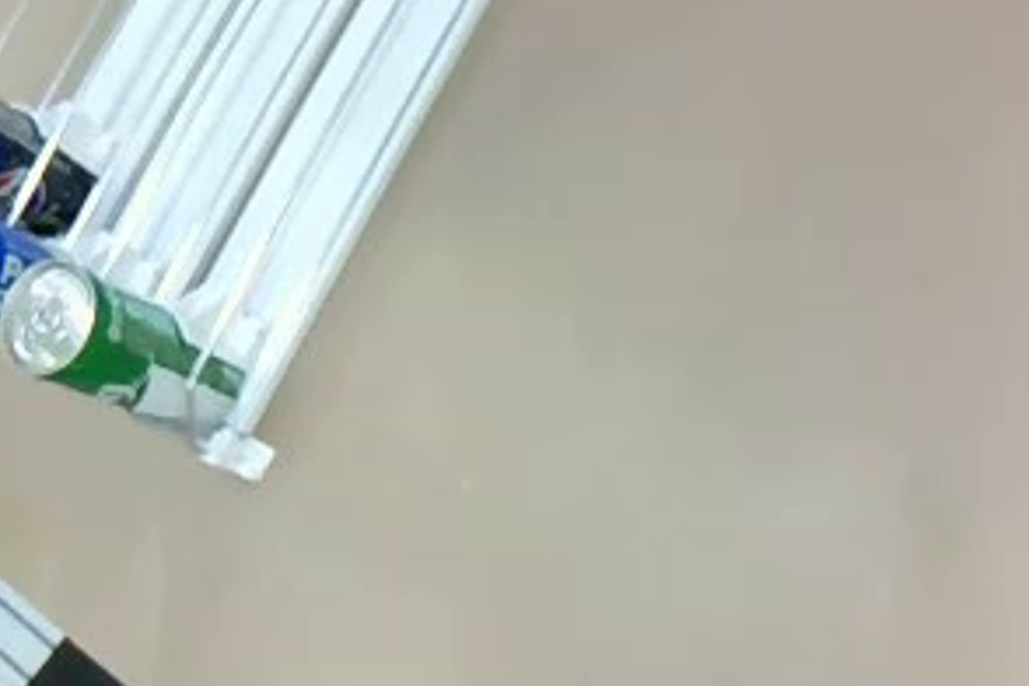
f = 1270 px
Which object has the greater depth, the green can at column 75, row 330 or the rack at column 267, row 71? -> The rack is more distant.
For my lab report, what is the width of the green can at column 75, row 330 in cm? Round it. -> About 5 cm, judging by the image.
